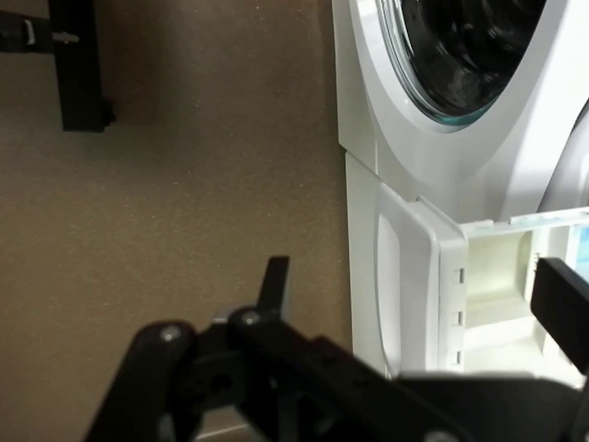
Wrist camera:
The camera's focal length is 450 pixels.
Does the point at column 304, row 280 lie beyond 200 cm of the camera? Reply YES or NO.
NO.

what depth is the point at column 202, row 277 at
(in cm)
106.2 cm.

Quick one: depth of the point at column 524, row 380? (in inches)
3.6 in.

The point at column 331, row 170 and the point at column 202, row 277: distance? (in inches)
15.3 in.

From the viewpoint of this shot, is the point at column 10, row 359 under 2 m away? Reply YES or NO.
YES.

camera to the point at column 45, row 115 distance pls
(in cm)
89.0 cm.

